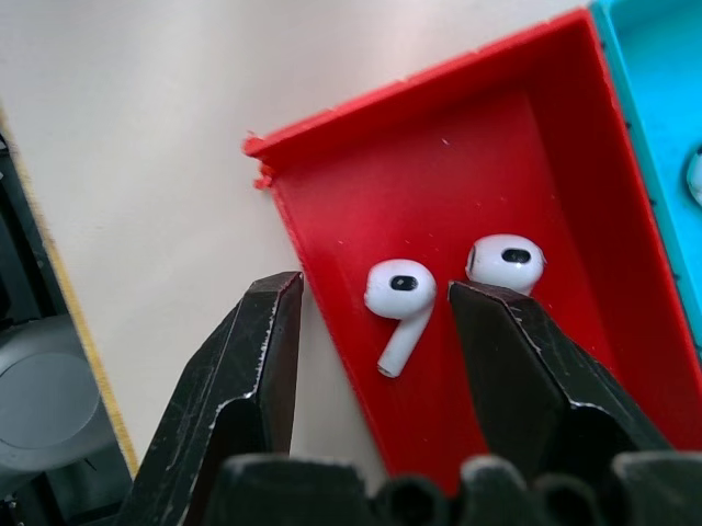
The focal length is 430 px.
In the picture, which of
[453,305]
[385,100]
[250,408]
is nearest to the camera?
[250,408]

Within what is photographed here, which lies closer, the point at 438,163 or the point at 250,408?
the point at 250,408

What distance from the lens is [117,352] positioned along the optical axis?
119 millimetres

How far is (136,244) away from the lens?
0.12 m

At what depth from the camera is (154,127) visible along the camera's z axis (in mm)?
116

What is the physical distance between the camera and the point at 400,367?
0.364 feet

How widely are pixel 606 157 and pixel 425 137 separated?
41 millimetres

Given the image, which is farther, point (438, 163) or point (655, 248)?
point (438, 163)

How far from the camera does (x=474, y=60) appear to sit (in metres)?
0.08

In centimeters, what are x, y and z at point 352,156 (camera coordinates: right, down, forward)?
(0.2, -2.7, 11.1)

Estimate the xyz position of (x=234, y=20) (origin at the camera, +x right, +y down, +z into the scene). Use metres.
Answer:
(-0.029, -0.064, 0.114)

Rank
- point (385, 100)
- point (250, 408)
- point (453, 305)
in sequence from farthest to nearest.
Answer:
point (453, 305)
point (385, 100)
point (250, 408)

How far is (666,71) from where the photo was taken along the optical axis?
0.11 metres

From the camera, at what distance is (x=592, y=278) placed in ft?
0.37

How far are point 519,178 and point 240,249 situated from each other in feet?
0.25

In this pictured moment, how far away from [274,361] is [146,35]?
0.10 meters

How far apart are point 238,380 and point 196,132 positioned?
0.08 metres

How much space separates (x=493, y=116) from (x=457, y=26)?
0.03m

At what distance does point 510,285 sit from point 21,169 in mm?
131

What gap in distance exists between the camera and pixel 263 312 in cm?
7.5

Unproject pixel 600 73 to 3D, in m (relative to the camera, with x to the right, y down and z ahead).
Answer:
(0.048, -0.036, 0.081)

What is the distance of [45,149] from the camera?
0.12m

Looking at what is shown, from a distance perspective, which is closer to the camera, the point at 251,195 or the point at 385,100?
the point at 385,100
